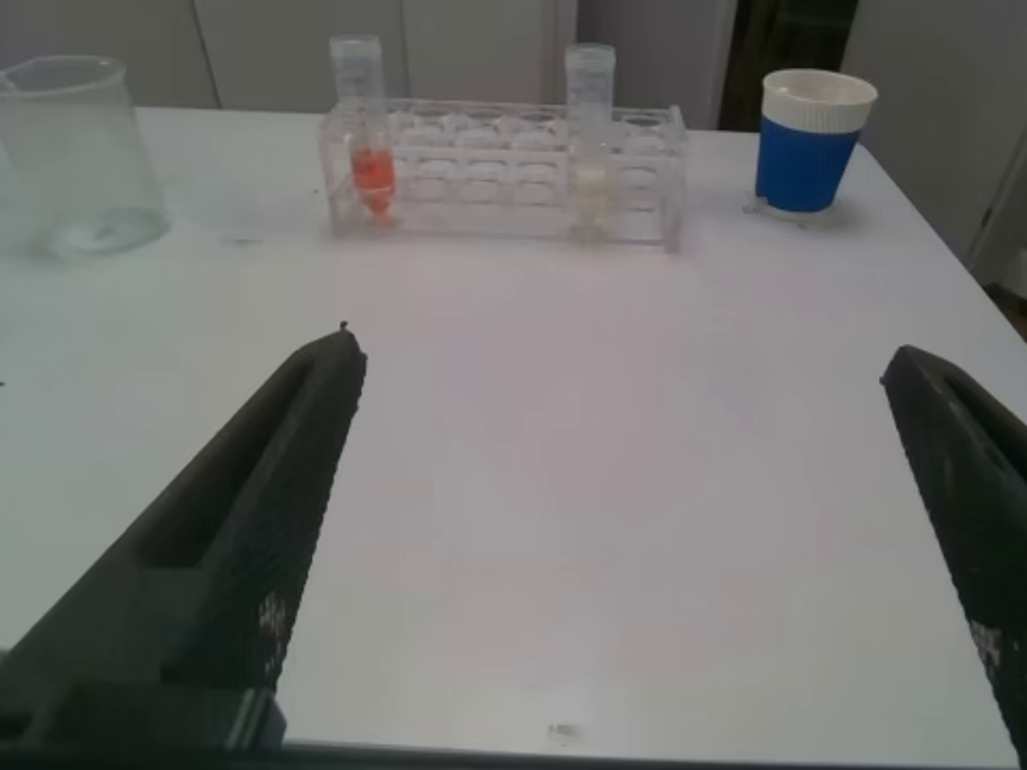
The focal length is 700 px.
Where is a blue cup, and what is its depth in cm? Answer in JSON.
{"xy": [816, 103], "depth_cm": 45.6}
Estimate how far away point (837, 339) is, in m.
0.399
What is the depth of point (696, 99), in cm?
118.4
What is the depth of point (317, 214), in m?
0.501
